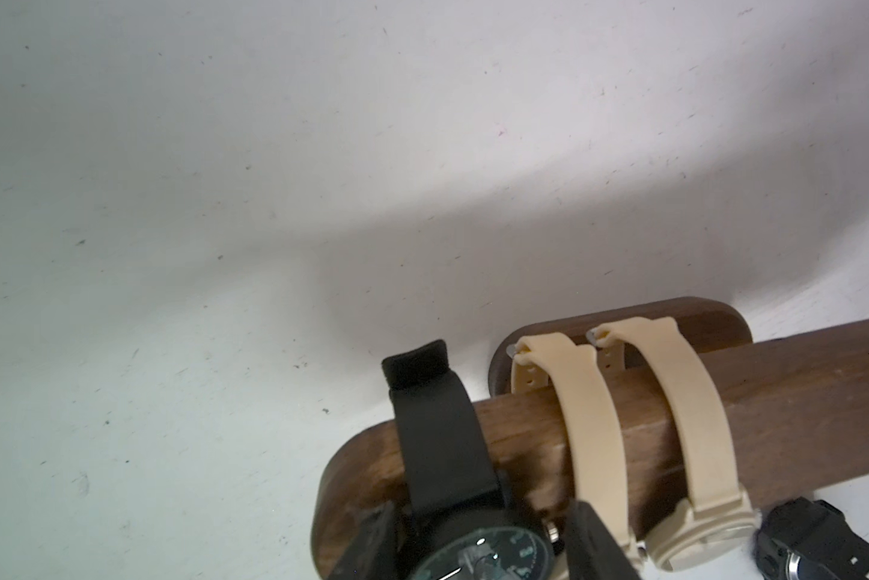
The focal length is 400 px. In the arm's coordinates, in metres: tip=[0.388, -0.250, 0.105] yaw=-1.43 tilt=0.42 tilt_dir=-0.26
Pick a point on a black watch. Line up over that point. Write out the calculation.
Black watch: at (471, 577)
Spot straight below the gripper: (486, 524)
Offset right in the image ≈ -0.004 m
Offset up in the image ≈ -0.012 m
Image right, in the arm's axes = (cos(yaw), sin(yaw)) = (cos(-1.43), sin(-1.43)) = (0.140, -0.990)
Image up, in the arm's axes = (-sin(yaw), cos(yaw)) = (0.990, 0.140)
Move = offset right × image right + offset up × image up = -0.004 × (0.140, -0.990) + (-0.012) × (0.990, 0.140) = (-0.012, 0.002) m
Goal = tip + move = (0.388, -0.250) + (-0.012, 0.002) = (0.376, -0.248) m
Distance to move = √((-0.012)² + 0.002²) = 0.012 m
Lined up before moving (within 0.02 m)? 0.012 < 0.02, so yes
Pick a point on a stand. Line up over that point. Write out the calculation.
Stand: at (789, 414)
Spot straight below the gripper: (486, 524)
Offset right in the image ≈ 0.093 m
Offset up in the image ≈ 0.014 m
Image right, in the arm's axes = (cos(yaw), sin(yaw)) = (cos(-1.43), sin(-1.43)) = (0.140, -0.990)
Image up, in the arm's axes = (-sin(yaw), cos(yaw)) = (0.990, 0.140)
Move = offset right × image right + offset up × image up = 0.093 × (0.140, -0.990) + 0.014 × (0.990, 0.140) = (0.027, -0.090) m
Goal = tip + move = (0.388, -0.250) + (0.027, -0.090) = (0.415, -0.340) m
Distance to move = √(0.027² + (-0.090)²) = 0.094 m
Lined up before moving (within 0.02 m)? 0.094 ≥ 0.02, so no
